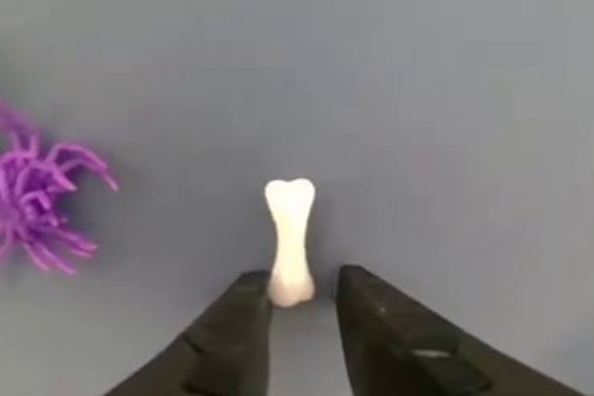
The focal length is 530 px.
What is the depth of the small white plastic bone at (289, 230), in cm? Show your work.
Actual span ≈ 2.5 cm
Edge pixels: (289, 181), (289, 306)
Span in pixels = 306 − 181 = 125 px
Depth = focal length × actual span / span in pixels = 530 × 2.5 / 125 = 10.6 cm
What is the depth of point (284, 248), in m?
0.101
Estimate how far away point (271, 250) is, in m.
0.103
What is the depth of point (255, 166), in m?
0.099
